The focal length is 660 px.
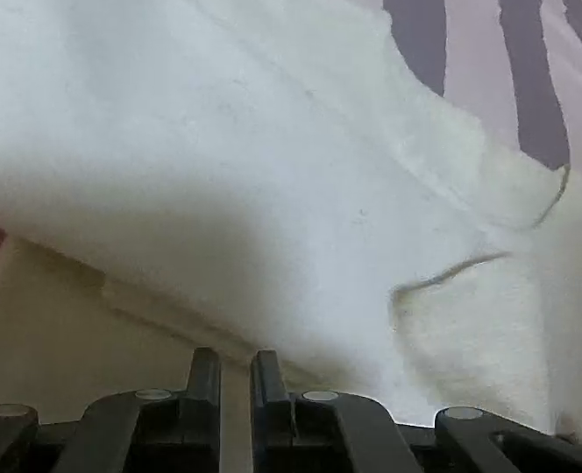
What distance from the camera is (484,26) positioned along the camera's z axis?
1.319ft

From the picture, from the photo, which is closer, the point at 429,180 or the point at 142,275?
the point at 142,275

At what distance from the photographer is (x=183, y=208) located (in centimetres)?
17.5

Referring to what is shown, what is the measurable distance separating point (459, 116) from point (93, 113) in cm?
21.1

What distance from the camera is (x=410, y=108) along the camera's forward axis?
29.4 cm

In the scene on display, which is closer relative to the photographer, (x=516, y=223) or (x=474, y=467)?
(x=474, y=467)

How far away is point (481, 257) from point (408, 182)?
45mm

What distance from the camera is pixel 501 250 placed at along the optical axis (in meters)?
0.28

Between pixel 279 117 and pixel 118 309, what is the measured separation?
9.0 centimetres

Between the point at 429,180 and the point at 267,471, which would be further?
the point at 429,180

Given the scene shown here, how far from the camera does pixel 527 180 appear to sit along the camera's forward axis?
0.33m

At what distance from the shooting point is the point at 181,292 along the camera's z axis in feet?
0.55

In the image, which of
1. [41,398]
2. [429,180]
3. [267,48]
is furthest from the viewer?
[429,180]

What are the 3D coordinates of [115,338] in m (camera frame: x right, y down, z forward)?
(-0.045, 0.027, 0.164)

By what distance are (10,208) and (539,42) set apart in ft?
1.37

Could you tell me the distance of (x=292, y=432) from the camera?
0.341 ft

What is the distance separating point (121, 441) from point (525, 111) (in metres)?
0.35

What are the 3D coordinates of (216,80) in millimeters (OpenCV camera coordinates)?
(-24, -51, 210)

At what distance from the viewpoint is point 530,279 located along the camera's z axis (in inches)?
11.18

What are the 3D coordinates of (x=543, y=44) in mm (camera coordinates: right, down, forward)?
(192, -142, 454)

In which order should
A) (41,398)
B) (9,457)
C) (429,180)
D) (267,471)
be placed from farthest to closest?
(429,180) → (41,398) → (267,471) → (9,457)

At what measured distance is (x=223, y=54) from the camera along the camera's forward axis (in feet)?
0.72

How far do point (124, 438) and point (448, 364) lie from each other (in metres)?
0.16
